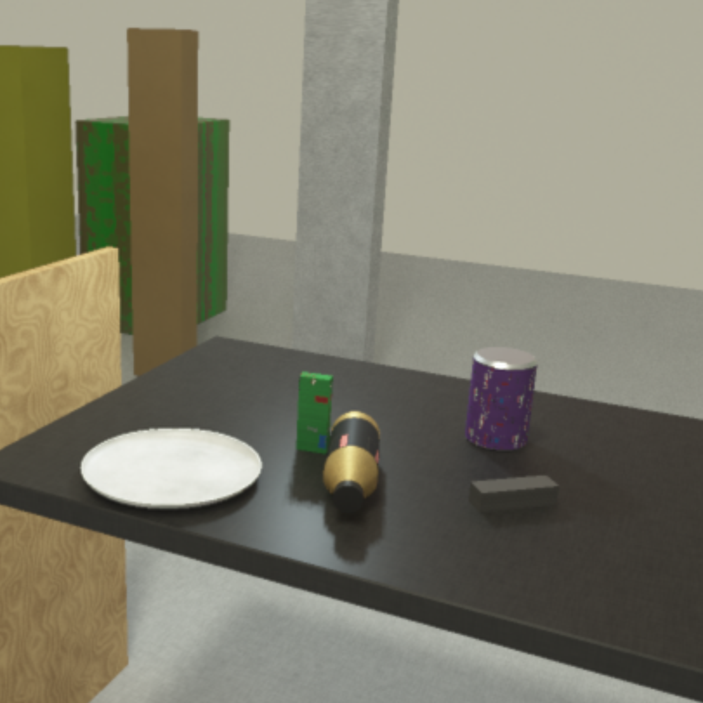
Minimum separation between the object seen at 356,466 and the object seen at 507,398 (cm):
13
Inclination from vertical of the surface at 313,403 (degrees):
0
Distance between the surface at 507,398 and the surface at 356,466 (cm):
24
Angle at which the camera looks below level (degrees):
18
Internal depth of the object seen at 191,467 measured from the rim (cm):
1
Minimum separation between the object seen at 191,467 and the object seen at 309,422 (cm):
6
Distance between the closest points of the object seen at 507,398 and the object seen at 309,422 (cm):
17
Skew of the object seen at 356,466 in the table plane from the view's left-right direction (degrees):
87
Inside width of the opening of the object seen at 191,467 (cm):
19
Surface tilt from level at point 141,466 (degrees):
0
